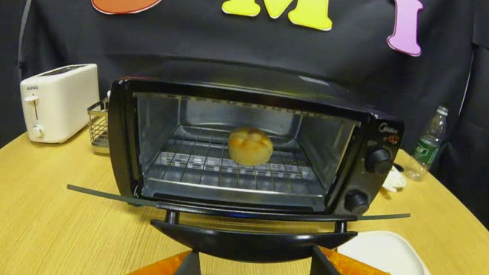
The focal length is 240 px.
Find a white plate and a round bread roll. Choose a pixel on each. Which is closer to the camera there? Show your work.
White plate: at (378, 249), depth ≈ 27.2 cm
Round bread roll: at (250, 145), depth ≈ 31.9 cm
Depths: 27.2 < 31.9
Answer: white plate
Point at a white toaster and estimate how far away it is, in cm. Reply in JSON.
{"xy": [70, 86], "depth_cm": 34.1}
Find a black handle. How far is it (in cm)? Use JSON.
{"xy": [257, 247], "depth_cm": 13.0}
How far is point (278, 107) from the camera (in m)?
0.222
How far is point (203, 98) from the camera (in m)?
0.211
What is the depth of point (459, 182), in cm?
74.1
